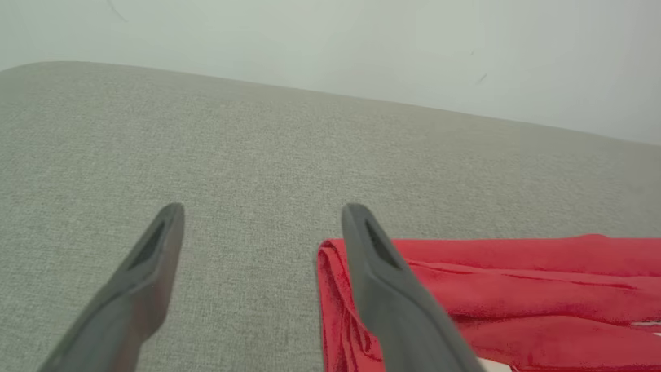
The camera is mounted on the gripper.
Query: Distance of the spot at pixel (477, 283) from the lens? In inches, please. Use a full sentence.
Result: The camera sees the spot at pixel (477, 283) at a depth of 9.1 in.
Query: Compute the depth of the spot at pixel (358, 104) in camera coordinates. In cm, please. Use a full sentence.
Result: The spot at pixel (358, 104) sits 44.7 cm from the camera.
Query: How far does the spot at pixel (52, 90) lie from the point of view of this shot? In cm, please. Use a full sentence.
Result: From where the picture was taken, the spot at pixel (52, 90) is about 33.9 cm away.
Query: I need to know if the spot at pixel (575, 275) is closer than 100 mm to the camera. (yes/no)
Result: No.
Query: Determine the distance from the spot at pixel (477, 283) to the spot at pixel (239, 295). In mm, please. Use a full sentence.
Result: The direct distance between the spot at pixel (477, 283) and the spot at pixel (239, 295) works out to 128 mm.
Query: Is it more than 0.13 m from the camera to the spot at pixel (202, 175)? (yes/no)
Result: Yes.
